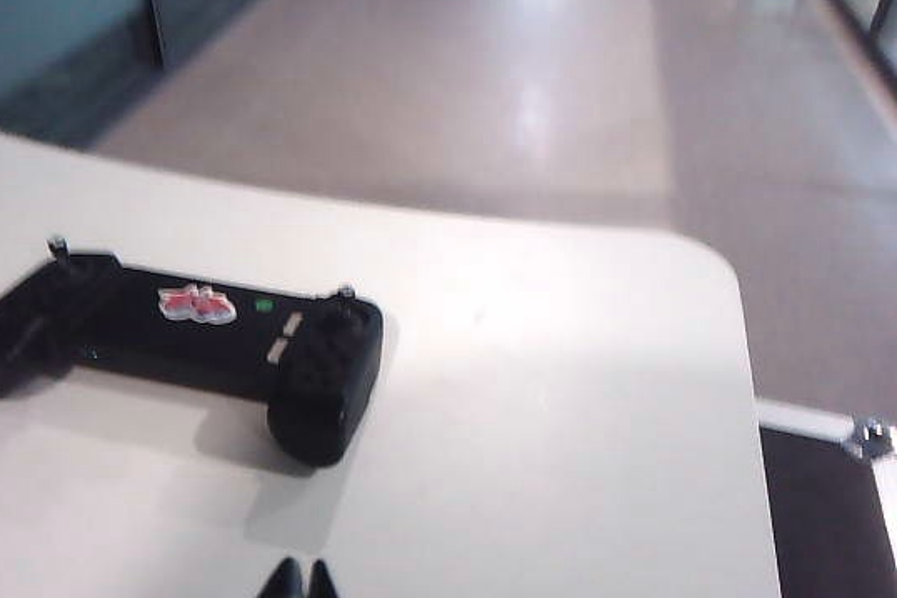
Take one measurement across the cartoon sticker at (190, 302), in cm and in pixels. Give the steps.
True size ≈ 4.5 cm
Edges: (158, 300), (234, 306)
Size in pixels = √((234 − 158)² + (306 − 300)²) = 76 px
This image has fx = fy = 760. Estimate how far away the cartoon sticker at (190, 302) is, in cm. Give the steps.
Depth = focal length × true size ÷ size in pixels = 760 × 4.5 ÷ 76 = 45.0 cm
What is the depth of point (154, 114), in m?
2.277
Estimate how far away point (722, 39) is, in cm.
275.5
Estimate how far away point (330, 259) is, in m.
0.523
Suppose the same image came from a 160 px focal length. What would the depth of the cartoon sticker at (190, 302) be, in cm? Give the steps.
Depth = focal length × true size ÷ size in pixels = 160 × 4.5 ÷ 76 = 9.5 cm
